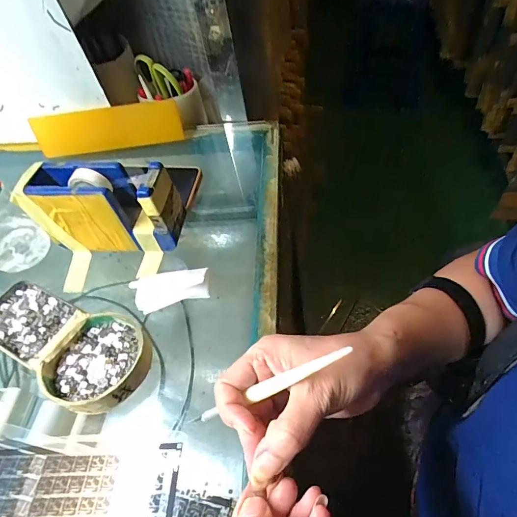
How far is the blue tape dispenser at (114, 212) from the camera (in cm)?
36.6
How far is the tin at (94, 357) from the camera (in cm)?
30.9
